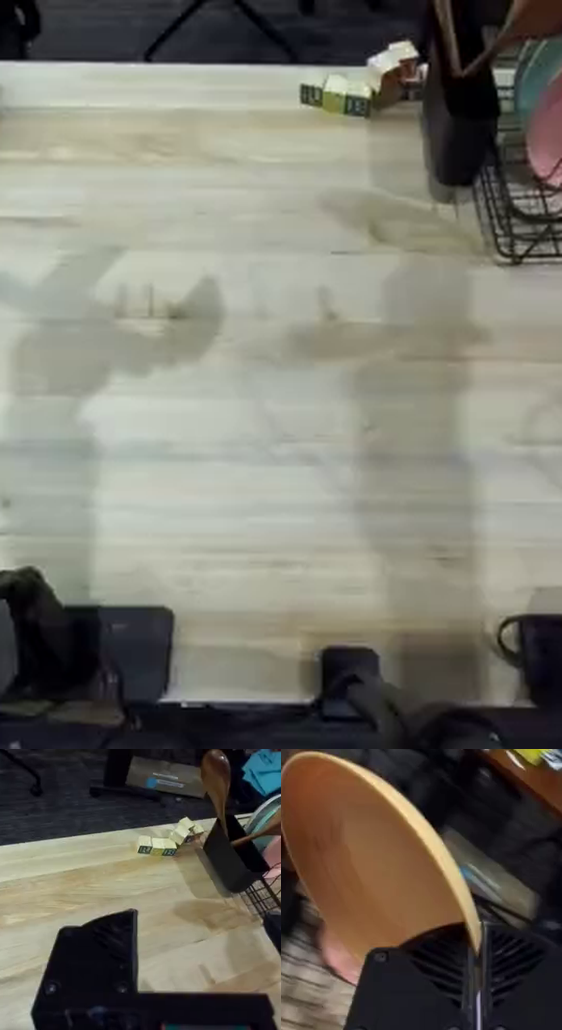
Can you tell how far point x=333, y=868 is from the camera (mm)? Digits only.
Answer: 262
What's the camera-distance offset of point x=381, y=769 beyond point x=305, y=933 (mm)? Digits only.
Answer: 1758
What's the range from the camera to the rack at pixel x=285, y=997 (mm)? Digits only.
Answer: 512
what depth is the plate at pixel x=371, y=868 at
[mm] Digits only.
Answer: 245
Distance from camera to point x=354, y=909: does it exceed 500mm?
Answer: no
